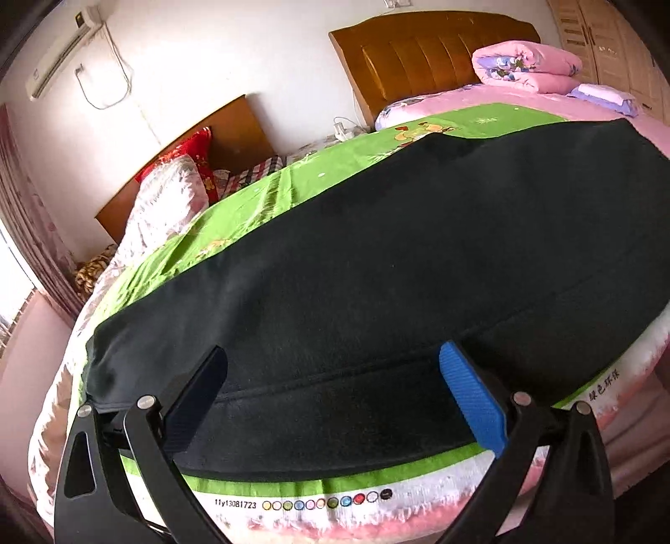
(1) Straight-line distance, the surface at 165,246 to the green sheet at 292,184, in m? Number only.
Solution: 0.296
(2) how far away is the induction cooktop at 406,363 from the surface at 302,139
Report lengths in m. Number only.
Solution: Not in frame.
